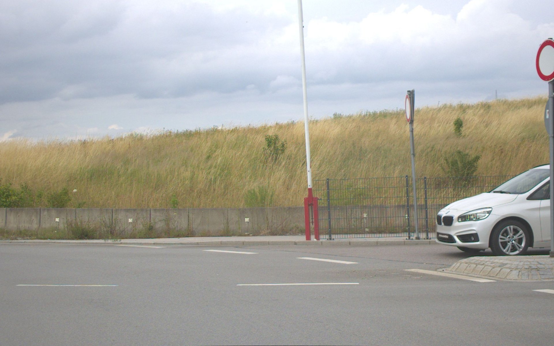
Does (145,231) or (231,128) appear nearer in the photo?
(145,231)

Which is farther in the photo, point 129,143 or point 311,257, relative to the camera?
point 129,143

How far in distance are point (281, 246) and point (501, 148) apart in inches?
564

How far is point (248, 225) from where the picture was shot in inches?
991

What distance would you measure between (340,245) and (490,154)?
1298 cm

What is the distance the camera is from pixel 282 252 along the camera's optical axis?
19.2 meters

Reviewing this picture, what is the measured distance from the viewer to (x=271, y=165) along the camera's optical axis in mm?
30468

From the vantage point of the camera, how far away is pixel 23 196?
28186 mm

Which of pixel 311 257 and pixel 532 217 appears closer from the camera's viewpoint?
pixel 532 217

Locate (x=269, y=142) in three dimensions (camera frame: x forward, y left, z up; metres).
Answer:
(36.89, 0.21, 0.99)

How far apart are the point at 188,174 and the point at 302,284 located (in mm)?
17974

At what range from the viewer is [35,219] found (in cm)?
2631

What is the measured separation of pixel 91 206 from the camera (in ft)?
91.3

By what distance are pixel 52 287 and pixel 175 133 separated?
24.4 metres

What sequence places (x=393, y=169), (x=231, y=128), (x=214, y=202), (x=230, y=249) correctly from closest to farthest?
(x=230, y=249) < (x=214, y=202) < (x=393, y=169) < (x=231, y=128)

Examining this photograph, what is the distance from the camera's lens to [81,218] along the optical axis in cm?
2595

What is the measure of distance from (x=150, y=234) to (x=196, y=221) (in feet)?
4.09

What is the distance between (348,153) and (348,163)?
6.35ft

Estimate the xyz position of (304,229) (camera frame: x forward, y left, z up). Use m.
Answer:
(24.84, -0.75, -1.50)

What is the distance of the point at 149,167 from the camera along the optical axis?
31.6m

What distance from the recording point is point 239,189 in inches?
1167

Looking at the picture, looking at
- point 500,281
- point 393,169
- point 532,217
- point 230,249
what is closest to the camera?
point 500,281

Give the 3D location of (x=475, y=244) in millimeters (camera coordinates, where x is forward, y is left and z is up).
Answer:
(15816, -3212, -1184)
